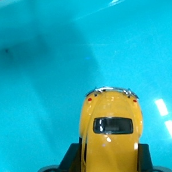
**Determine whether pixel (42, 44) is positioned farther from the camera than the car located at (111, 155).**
yes

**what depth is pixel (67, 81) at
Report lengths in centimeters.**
Depth: 23.8 cm.

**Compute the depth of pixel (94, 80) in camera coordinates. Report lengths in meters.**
Close to 0.237 m.

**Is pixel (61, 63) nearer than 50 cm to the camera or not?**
yes

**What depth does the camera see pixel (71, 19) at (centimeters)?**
Close to 22.6 cm.

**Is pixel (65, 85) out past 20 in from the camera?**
no

